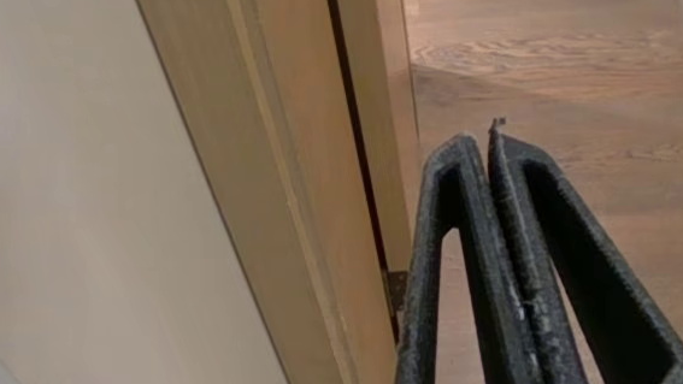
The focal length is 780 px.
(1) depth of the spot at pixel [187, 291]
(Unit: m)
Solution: 0.394 meters.
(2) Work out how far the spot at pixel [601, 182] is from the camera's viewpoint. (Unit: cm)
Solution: 126.7 centimeters.
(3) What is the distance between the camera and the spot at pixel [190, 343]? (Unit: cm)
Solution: 40.1 centimeters.
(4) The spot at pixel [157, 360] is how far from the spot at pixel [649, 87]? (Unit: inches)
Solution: 49.3 inches.
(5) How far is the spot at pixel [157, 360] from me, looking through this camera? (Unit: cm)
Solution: 36.6 centimeters.
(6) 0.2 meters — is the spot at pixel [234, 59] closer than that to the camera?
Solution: No.
